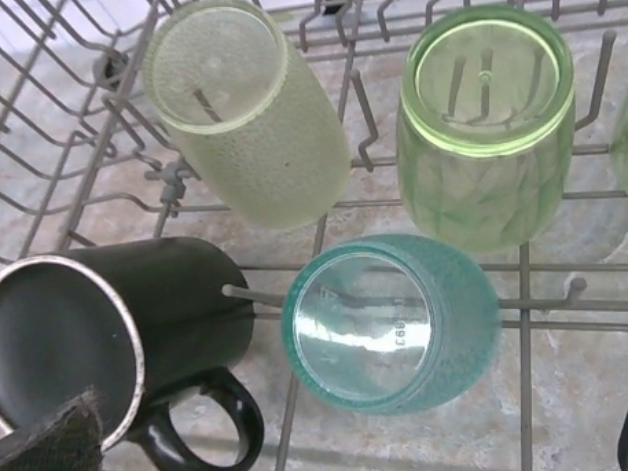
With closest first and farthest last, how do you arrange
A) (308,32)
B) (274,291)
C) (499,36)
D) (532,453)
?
(499,36) → (532,453) → (274,291) → (308,32)

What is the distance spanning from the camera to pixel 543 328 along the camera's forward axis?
0.880 ft

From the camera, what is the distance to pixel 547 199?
0.228 m

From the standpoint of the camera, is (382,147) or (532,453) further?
(382,147)

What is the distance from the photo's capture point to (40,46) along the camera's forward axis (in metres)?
0.405

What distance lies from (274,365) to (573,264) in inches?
6.90

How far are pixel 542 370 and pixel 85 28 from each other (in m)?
0.530

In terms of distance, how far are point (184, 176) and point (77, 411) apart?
275 mm

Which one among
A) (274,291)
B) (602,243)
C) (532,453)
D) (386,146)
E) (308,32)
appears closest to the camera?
(532,453)

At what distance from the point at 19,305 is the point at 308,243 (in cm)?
17.0

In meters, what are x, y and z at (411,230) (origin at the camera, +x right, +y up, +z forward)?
(0.059, 0.003, 0.319)

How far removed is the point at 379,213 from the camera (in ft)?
1.094

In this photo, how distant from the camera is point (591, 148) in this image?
300mm

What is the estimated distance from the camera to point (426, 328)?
161 mm

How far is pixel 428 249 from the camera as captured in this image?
0.625 feet

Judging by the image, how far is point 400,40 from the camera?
40.0 centimetres

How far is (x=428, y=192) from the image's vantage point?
22.6cm

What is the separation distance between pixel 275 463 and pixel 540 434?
0.422ft

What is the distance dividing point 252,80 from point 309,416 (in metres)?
0.179

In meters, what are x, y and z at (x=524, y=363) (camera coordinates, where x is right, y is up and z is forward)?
(0.098, -0.060, 0.246)

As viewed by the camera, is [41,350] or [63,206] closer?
[41,350]

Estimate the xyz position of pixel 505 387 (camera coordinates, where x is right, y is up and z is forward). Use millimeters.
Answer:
(96, -76, 263)
